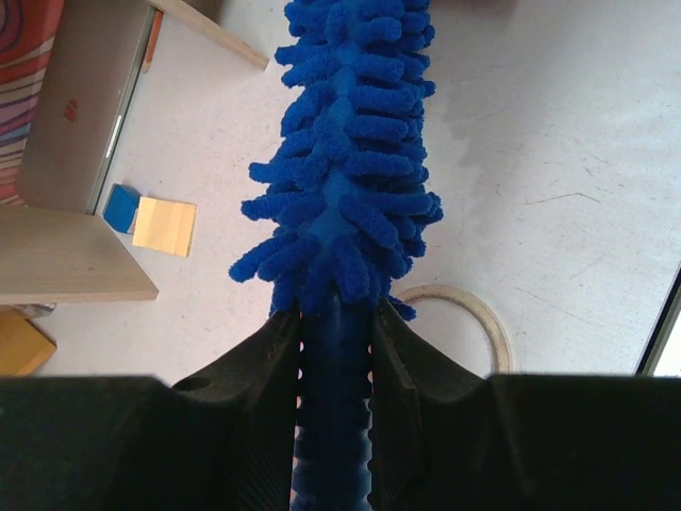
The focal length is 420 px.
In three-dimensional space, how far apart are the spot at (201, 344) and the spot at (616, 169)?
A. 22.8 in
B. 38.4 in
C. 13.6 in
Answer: C
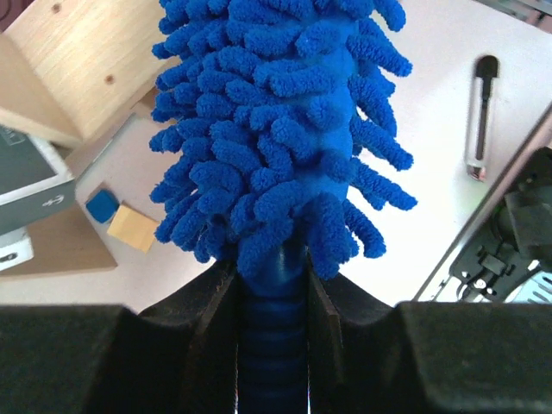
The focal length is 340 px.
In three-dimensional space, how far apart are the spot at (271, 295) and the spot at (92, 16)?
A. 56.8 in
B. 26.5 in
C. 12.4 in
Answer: C
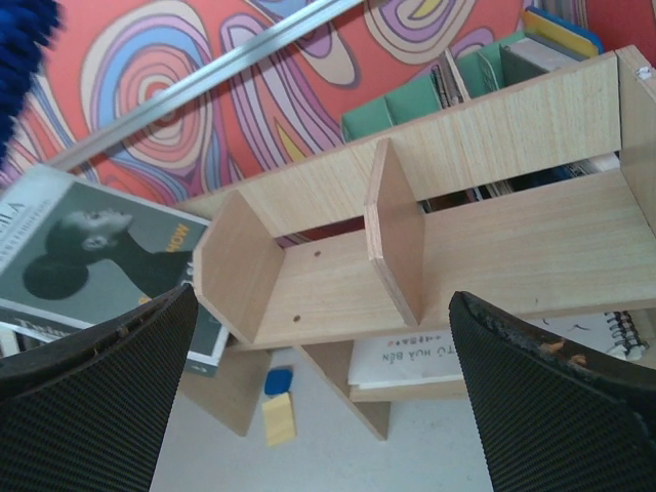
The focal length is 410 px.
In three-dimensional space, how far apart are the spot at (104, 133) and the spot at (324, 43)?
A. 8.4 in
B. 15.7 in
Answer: B
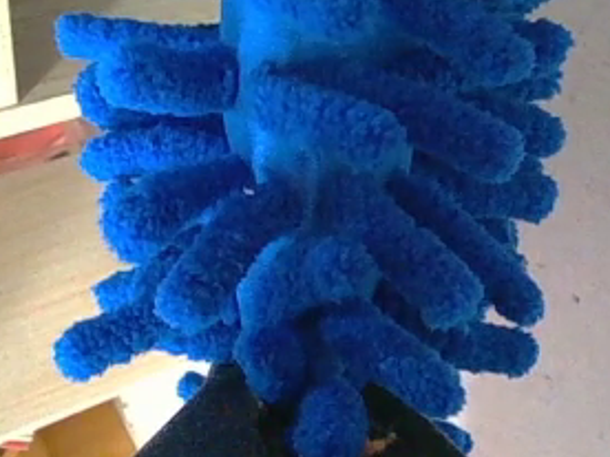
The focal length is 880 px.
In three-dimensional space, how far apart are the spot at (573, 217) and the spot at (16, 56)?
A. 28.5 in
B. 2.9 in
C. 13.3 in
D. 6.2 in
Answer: D
